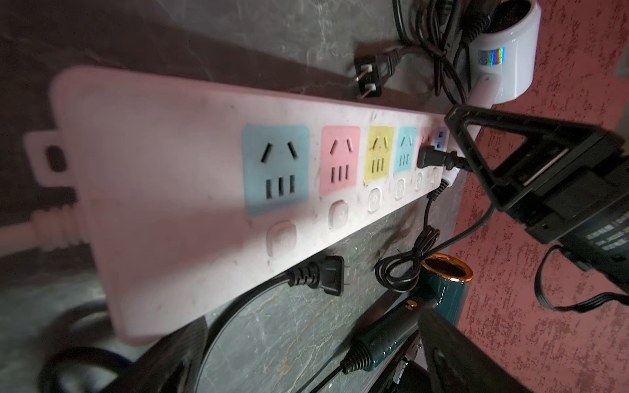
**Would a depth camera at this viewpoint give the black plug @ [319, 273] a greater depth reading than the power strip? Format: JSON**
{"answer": "yes"}

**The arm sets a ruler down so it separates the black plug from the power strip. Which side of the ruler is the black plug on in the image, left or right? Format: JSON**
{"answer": "right"}

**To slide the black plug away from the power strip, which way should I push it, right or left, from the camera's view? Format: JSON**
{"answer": "right"}

